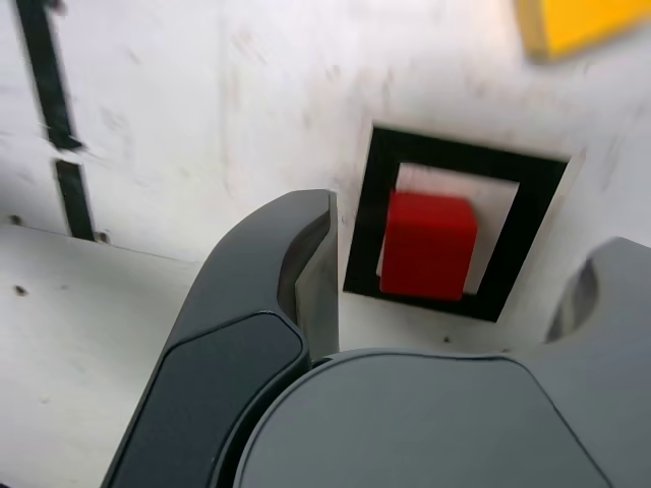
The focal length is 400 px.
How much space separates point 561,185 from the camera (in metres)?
0.19

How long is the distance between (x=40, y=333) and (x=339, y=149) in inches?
11.47

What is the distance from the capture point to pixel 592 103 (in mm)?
170

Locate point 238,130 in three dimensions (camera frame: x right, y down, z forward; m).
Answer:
(-0.044, -0.059, 0.206)

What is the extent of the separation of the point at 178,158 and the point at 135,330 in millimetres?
148

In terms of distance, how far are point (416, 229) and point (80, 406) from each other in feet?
1.15

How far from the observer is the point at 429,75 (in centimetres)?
17.7

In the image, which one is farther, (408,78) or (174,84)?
(174,84)

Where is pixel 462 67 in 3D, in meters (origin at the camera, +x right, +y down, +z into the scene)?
(0.061, -0.078, 0.173)

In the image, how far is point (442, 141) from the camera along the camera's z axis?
19.0cm

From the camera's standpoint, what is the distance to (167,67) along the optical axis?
198mm

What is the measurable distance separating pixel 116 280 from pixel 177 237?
0.07 metres

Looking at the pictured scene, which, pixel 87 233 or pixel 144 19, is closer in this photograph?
pixel 144 19

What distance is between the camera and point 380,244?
0.22m

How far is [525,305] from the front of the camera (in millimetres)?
224

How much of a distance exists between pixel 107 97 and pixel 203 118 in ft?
0.18

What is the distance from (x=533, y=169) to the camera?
0.19 metres

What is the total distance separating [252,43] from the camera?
7.27 inches

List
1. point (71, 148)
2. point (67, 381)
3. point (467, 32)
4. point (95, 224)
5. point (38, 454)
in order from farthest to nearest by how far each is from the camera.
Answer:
point (38, 454) → point (67, 381) → point (95, 224) → point (71, 148) → point (467, 32)

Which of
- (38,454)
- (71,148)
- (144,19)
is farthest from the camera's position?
(38,454)

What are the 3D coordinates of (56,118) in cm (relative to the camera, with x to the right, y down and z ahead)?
(-15.1, -7.2, 22.3)

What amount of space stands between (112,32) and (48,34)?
37 millimetres

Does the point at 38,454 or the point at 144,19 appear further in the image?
the point at 38,454
